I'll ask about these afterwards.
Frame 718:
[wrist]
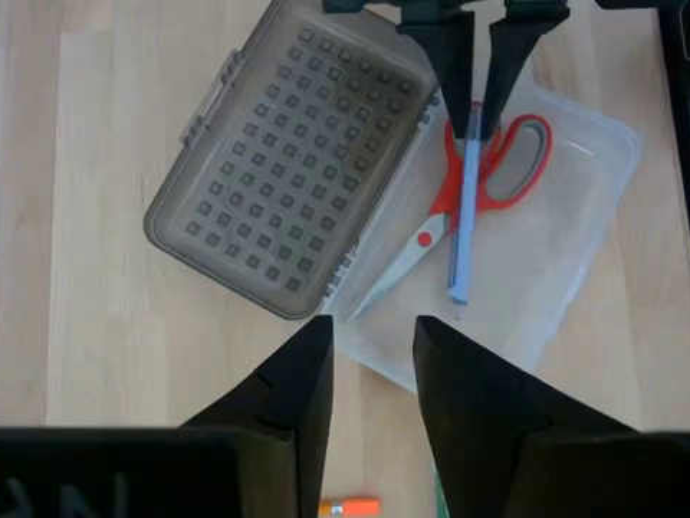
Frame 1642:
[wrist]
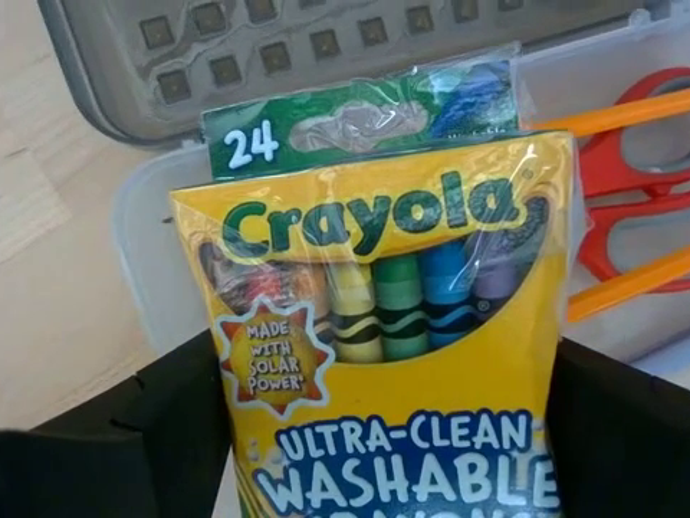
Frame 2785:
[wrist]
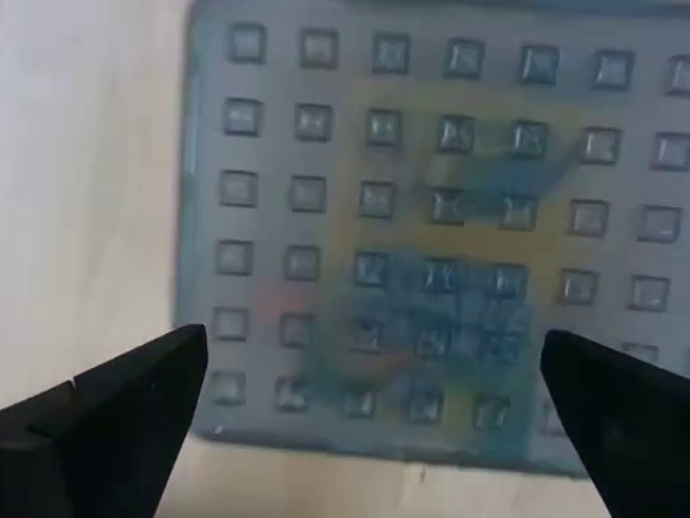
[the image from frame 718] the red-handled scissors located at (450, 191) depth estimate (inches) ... 13
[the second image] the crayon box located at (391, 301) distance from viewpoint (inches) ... 3
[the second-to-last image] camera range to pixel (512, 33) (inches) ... 7
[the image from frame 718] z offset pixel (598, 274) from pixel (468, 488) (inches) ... 10
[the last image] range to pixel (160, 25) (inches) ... 7
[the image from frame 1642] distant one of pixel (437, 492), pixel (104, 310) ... pixel (104, 310)
